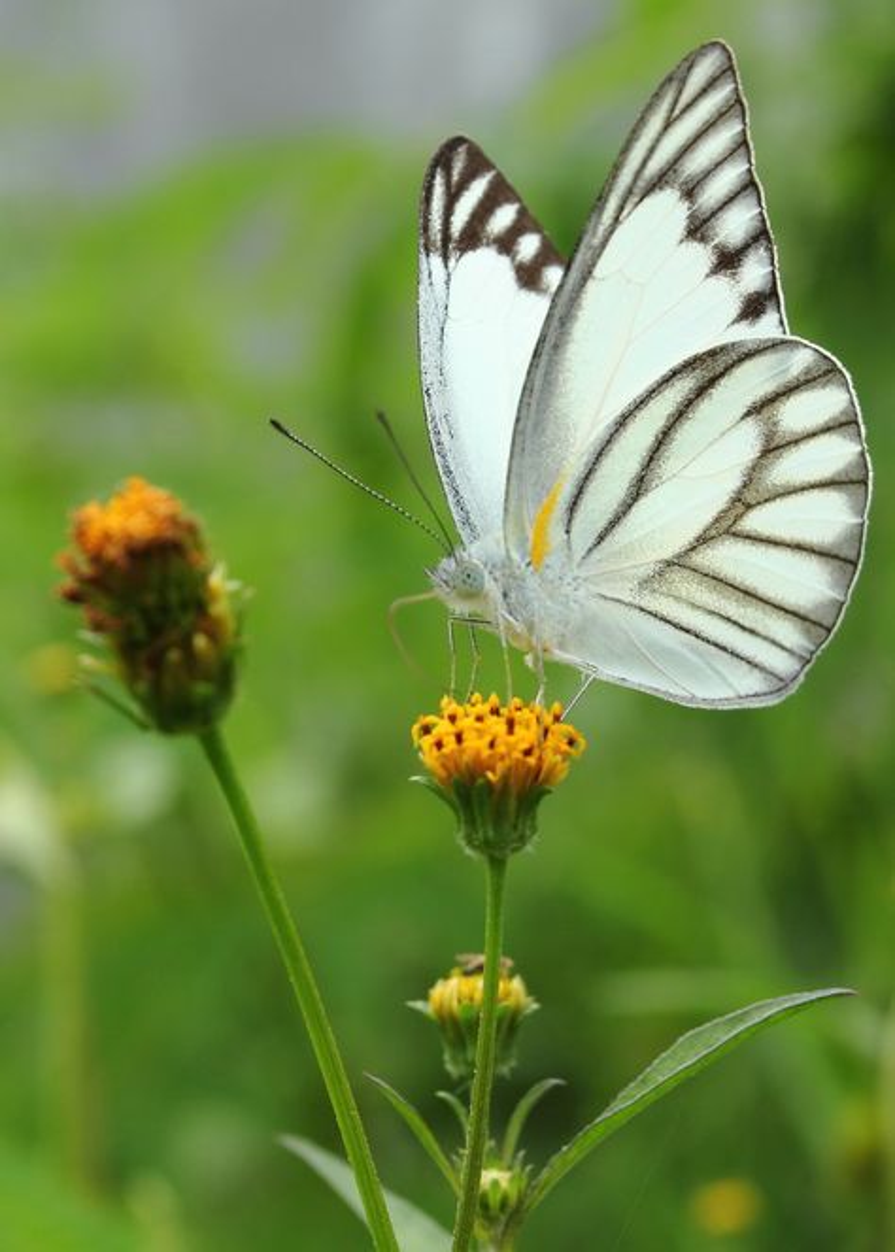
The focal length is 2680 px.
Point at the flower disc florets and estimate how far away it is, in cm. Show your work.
Pixel: (155, 603)
Edge pixels: (112, 497), (206, 726)
Span in the image = sqrt((206 - 112)^2 + (726 - 497)^2) = 248 px
Physical span ≈ 1.3 cm
Depth = focal length * physical span / span in the image = 2680 * 1.3 / 248 = 14.0 cm
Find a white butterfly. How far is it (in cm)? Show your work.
Pixel: (641, 416)
Edge pixels: (641, 116), (703, 699)
Span in the image = sqrt((703 - 641)^2 + (699 - 116)^2) = 586 px
Physical span ≈ 4.0 cm
Depth = focal length * physical span / span in the image = 2680 * 4.0 / 586 = 18.3 cm
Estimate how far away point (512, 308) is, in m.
0.19
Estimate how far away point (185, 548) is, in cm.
14.7
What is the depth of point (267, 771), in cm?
26.6
